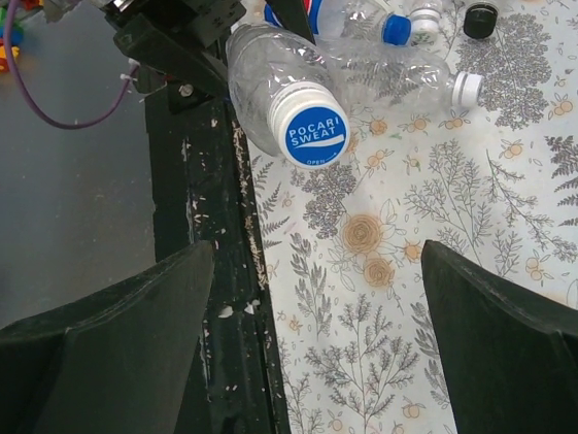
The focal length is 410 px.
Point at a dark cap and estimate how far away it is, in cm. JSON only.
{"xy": [481, 13], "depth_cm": 38.9}
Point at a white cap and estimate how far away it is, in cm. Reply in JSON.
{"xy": [307, 121], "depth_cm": 15.4}
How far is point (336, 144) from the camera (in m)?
0.16
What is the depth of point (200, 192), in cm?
49.5
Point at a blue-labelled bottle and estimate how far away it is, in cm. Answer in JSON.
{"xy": [339, 13], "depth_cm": 43.7}
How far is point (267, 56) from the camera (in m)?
0.19
